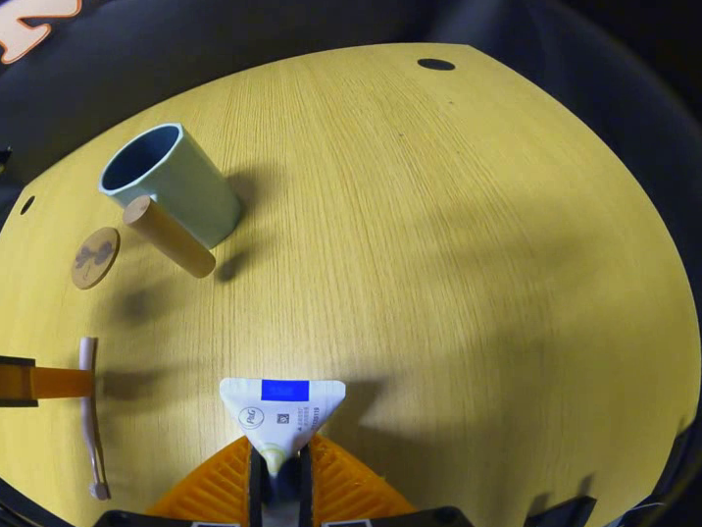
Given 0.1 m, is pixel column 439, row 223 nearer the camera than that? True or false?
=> False
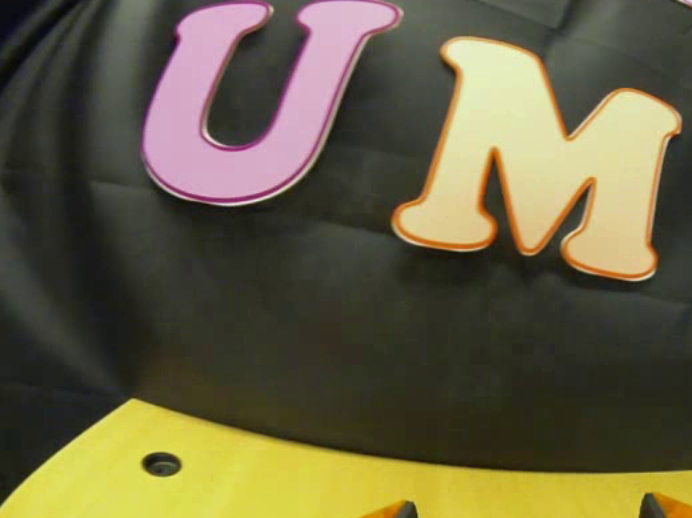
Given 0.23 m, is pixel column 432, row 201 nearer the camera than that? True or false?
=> False
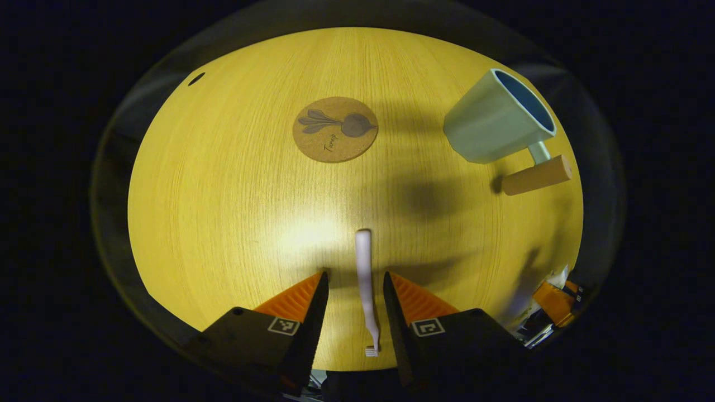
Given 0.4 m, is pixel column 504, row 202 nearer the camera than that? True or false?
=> True
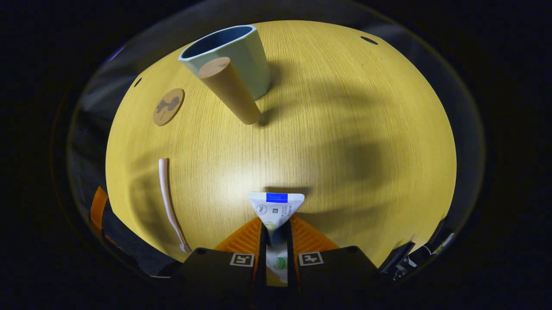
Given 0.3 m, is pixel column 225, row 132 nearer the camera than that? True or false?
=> True
